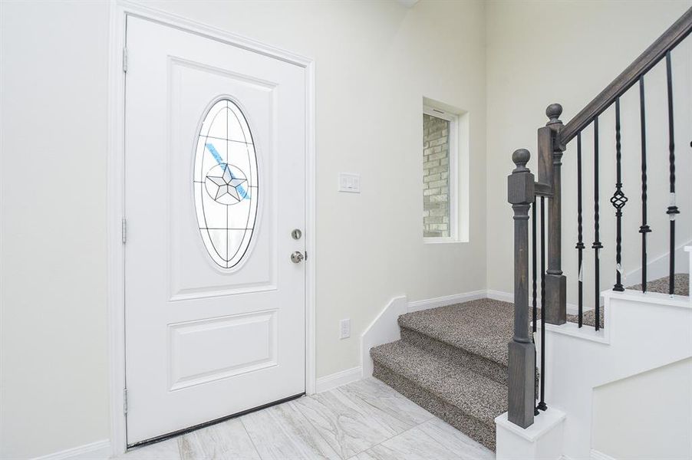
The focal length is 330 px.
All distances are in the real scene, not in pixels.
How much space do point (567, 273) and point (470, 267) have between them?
740mm

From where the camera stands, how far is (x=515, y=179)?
1.44 metres

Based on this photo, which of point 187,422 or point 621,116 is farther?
point 621,116

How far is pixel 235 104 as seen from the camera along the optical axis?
1875 millimetres

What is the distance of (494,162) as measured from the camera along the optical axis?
3125mm

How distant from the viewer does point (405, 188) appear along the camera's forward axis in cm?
260

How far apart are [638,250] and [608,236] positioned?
7.3 inches

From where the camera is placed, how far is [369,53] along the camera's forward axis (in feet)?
7.84

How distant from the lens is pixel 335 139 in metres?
2.22

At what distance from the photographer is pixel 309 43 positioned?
212cm

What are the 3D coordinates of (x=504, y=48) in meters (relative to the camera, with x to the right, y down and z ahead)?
(1.46, -1.68, 3.06)

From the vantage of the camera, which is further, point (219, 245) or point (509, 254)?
point (509, 254)

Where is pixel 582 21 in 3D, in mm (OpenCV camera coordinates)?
(1796, -1581, 2518)

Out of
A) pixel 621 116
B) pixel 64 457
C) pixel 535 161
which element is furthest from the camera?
pixel 535 161

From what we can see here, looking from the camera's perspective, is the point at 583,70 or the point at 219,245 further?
the point at 583,70

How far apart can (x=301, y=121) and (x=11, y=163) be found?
1.37 metres

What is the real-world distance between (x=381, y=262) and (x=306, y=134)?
1.05 metres

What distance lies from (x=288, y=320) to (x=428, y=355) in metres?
0.97

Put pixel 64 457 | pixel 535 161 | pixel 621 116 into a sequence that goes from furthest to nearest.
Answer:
pixel 535 161
pixel 621 116
pixel 64 457

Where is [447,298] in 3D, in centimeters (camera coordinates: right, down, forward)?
(88, 59, 287)

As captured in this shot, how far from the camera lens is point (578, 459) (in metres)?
1.50

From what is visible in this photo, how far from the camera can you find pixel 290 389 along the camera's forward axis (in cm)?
203

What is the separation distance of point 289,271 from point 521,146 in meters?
2.32
